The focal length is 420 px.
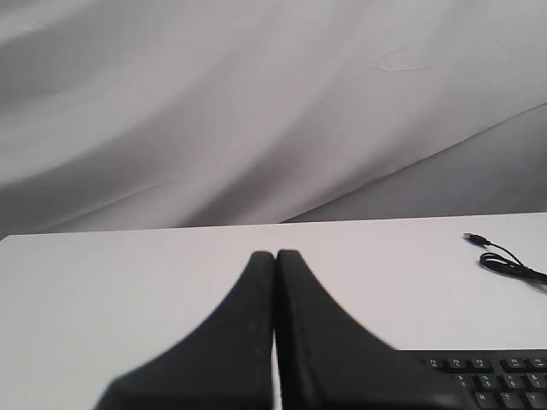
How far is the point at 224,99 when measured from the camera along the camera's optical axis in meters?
0.663

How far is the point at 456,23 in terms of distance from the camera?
1.994 ft

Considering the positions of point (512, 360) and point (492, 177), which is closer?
point (512, 360)

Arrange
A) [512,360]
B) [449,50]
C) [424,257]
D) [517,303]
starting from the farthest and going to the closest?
[449,50], [424,257], [517,303], [512,360]

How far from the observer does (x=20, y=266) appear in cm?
52.5

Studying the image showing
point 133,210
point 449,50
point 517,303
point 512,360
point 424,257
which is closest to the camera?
point 512,360

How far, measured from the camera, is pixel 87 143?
0.719 meters

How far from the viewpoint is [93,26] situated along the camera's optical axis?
0.643m

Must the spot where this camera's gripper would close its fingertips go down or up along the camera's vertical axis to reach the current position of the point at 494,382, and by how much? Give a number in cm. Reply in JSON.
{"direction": "down", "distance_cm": 8.5}

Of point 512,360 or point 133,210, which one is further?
point 133,210

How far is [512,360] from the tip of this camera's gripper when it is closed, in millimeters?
222

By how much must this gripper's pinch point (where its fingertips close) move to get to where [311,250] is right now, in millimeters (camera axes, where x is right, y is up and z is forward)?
(44, -43, 369)

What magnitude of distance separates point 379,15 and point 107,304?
1.697 ft

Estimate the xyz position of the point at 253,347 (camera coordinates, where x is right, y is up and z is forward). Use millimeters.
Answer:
(-3, -26, 68)

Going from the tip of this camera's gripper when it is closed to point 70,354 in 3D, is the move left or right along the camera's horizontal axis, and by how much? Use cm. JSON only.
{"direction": "left", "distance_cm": 18.3}

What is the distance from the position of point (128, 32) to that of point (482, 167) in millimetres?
599

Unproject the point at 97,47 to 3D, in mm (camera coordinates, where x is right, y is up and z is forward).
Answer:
(-269, 214, 655)

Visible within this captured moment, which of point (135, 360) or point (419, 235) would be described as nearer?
point (135, 360)

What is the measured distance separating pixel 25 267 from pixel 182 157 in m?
0.286

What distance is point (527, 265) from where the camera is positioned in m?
0.413

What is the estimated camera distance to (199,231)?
1.865 ft

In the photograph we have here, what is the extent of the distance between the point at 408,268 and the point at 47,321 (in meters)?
0.369

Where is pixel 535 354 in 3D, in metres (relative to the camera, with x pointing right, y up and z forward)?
(0.167, -0.106, 0.269)

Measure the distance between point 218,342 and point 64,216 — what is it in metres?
0.802

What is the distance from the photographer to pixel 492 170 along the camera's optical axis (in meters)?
0.695

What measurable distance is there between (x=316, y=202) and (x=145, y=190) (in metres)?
0.303

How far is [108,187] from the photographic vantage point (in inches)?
29.54
